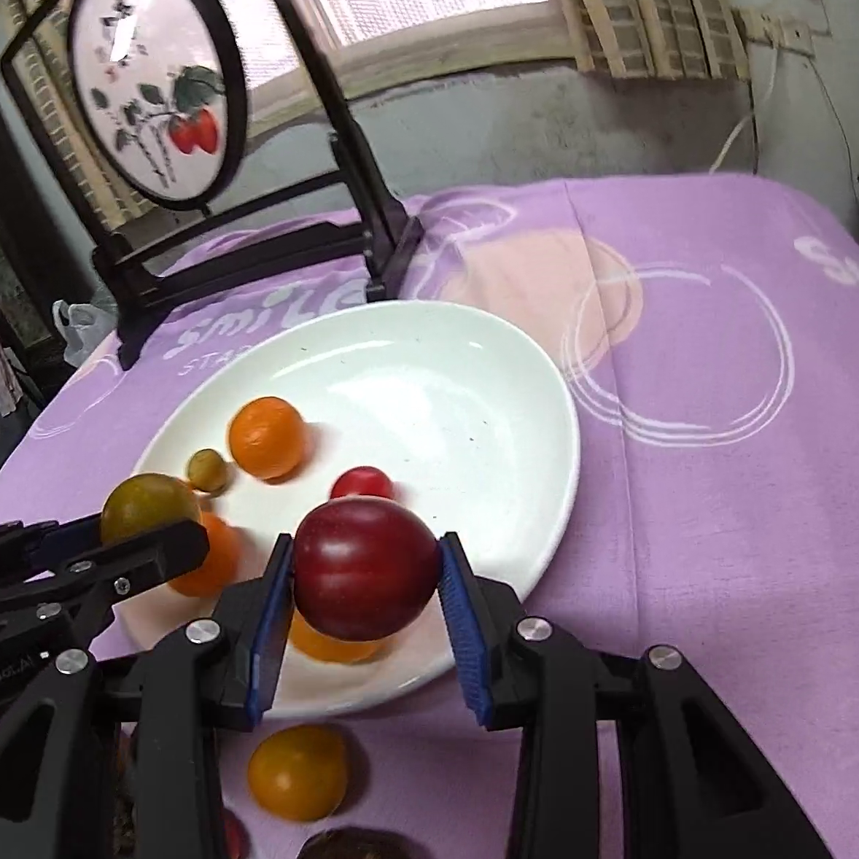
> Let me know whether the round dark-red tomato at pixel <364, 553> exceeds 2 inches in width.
No.
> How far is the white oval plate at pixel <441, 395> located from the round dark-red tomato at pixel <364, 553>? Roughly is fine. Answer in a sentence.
The real-world distance between the white oval plate at pixel <441, 395> and the round dark-red tomato at pixel <364, 553> is approximately 6 inches.
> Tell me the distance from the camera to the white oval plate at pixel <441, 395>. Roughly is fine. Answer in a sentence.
In this image, the depth of the white oval plate at pixel <441, 395> is roughly 10 inches.
